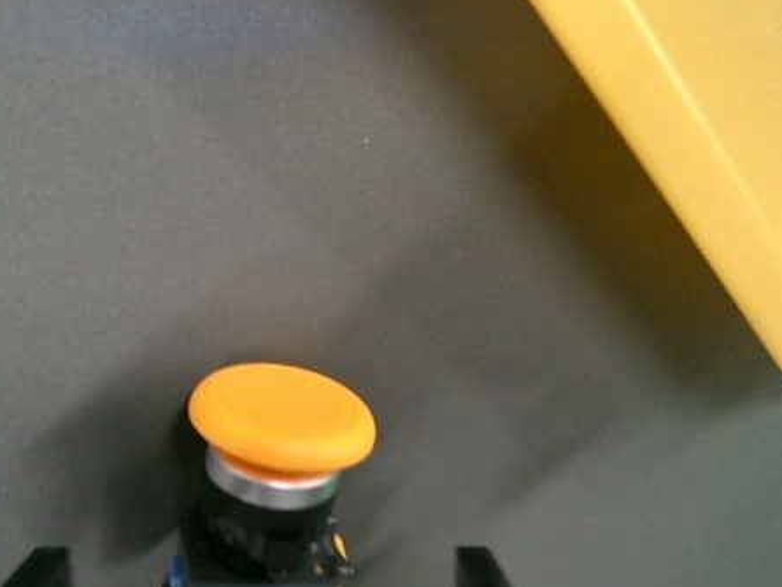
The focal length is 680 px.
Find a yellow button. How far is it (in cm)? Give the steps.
Position in the image: (279, 417)
Edge pixels: (191, 418), (372, 418)
Apparent size = 372 − 191 = 181 px
Real size ≈ 3.8 cm
Distance = focal length × real size ÷ apparent size = 680 × 3.8 ÷ 181 = 14.3 cm
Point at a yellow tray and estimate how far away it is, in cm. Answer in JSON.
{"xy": [700, 20], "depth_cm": 15.1}
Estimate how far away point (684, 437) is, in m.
0.19
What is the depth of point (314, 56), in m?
0.14
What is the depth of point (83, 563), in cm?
16.3
